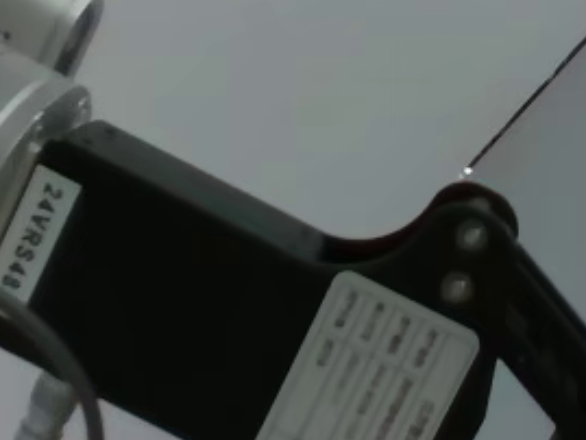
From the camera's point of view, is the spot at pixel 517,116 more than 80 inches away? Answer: No.
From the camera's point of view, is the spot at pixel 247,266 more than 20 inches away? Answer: No.
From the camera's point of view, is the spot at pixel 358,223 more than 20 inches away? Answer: Yes.
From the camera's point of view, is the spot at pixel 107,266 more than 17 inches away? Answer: No.
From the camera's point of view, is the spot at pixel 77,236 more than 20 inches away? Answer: No.
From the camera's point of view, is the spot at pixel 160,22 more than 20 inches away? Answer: Yes.
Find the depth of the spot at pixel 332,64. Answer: 32.8 inches.
